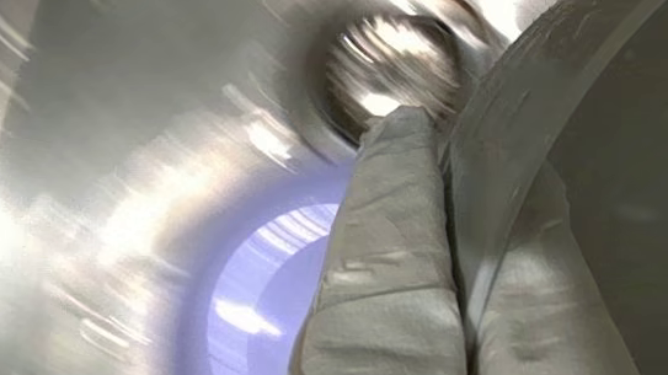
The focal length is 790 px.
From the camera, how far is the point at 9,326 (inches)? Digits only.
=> 18.5
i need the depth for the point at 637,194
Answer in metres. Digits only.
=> 0.175
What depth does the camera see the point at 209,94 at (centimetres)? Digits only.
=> 45.7
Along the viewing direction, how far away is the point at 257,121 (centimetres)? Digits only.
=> 45.2
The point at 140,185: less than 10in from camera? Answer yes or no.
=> no
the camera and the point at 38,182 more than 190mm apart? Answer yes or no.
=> yes
